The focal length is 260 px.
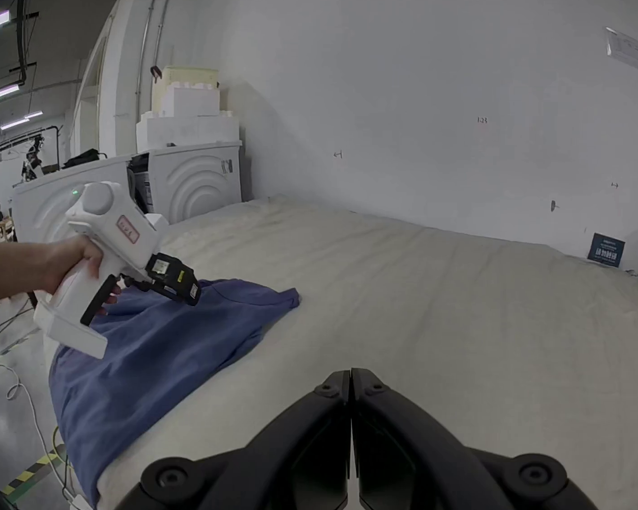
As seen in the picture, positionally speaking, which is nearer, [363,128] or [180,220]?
[363,128]

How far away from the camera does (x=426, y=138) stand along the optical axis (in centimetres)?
92.1

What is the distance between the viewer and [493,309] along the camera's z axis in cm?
41.6

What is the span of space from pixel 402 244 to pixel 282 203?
702mm

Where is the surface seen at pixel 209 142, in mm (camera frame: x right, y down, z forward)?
(-612, -607, 1253)

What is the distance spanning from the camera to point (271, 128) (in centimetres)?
136.6

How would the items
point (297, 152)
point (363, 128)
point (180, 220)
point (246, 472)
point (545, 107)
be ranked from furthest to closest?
point (297, 152)
point (180, 220)
point (363, 128)
point (545, 107)
point (246, 472)

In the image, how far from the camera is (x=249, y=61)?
1299 millimetres

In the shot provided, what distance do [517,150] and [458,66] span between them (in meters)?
0.41

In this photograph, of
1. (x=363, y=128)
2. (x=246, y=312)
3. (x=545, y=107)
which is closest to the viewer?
(x=246, y=312)

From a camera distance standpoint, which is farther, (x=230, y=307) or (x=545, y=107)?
(x=545, y=107)

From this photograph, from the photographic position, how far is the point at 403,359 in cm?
33.1

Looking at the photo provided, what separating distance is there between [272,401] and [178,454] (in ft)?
0.44

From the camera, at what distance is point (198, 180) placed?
1214mm

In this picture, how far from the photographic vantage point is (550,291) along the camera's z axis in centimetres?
44.9

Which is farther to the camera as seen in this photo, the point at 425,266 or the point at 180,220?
the point at 180,220

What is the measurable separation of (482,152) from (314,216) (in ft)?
2.39

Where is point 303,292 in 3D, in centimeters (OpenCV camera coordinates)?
(-3.2, 7.3, 50.4)

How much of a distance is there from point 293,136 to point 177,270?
1.18m

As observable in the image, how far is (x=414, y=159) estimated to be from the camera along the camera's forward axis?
38.63 inches

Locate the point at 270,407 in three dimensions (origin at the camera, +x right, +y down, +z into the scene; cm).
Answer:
(-6.4, 18.0, 27.0)

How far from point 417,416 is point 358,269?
0.53m

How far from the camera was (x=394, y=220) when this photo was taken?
3.311ft
